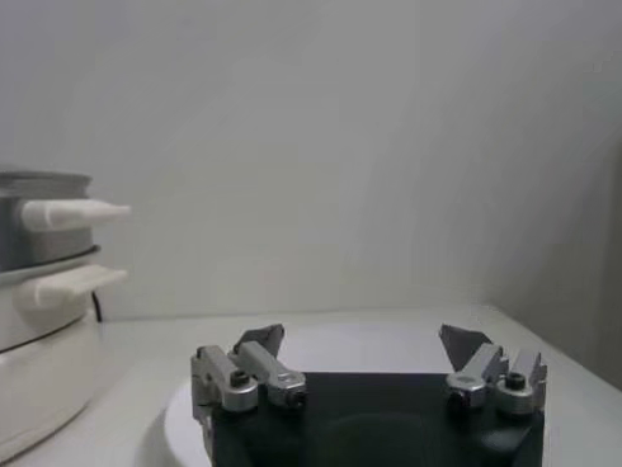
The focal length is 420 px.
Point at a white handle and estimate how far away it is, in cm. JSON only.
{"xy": [47, 215], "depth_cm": 31.9}
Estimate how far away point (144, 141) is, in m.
0.64
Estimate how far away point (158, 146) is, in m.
0.64
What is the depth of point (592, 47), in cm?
68.1
